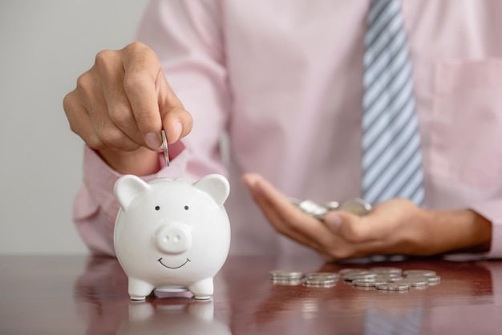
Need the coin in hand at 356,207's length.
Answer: 0.024 m
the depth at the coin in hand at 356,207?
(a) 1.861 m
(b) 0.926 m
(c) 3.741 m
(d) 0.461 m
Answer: (b)
